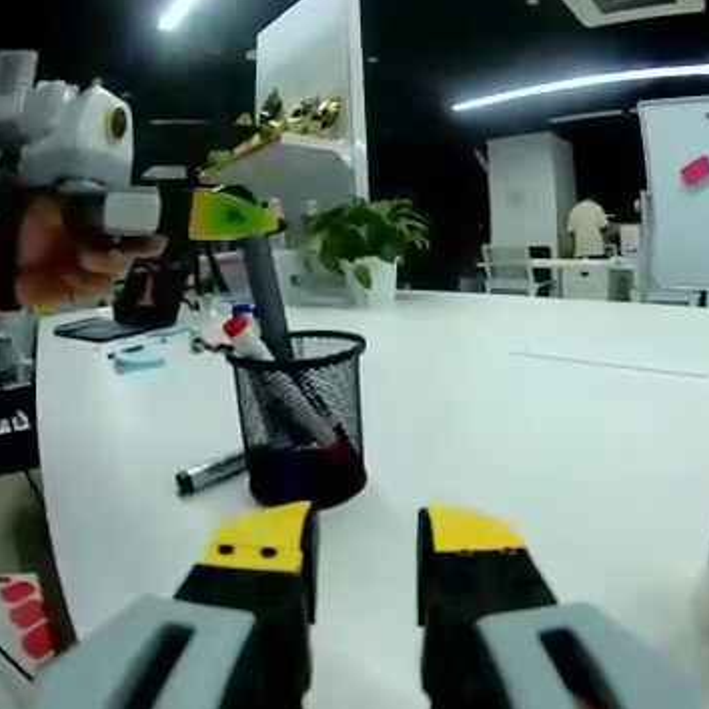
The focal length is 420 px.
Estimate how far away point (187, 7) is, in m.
2.033
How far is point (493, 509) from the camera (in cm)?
22.4
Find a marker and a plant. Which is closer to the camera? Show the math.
Marker: at (221, 469), depth ≈ 27.0 cm
Plant: at (351, 233), depth ≈ 110.0 cm
Comparison: 27.0 < 110.0
Closer: marker
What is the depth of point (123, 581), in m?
0.154
